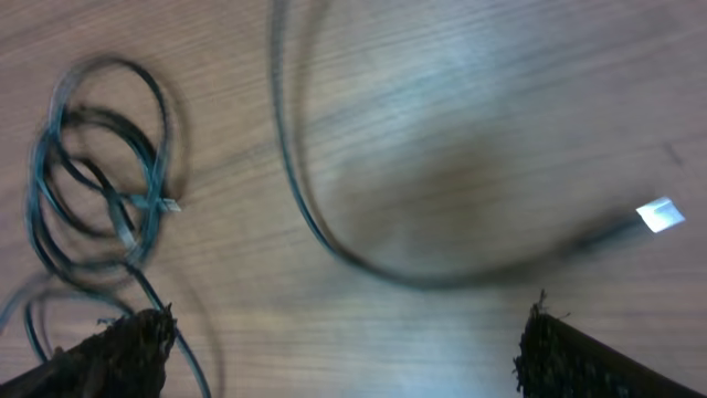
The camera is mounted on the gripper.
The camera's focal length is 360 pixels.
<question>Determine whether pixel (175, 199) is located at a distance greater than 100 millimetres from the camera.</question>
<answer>yes</answer>
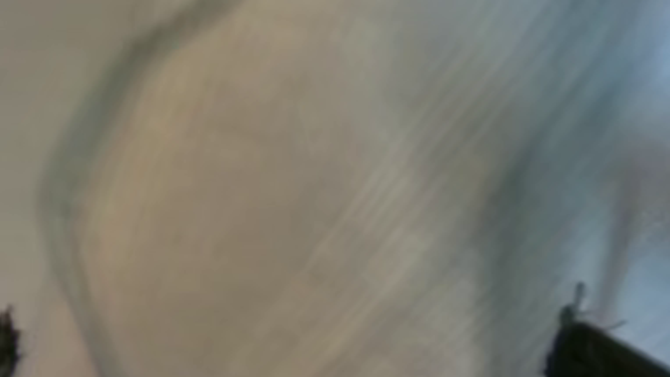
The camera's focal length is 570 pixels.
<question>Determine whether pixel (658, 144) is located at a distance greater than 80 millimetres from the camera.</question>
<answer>yes</answer>
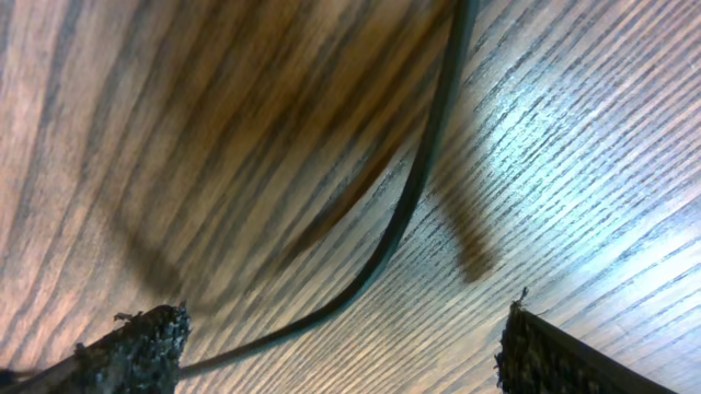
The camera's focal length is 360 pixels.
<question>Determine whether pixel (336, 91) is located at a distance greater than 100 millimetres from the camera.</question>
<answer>no</answer>
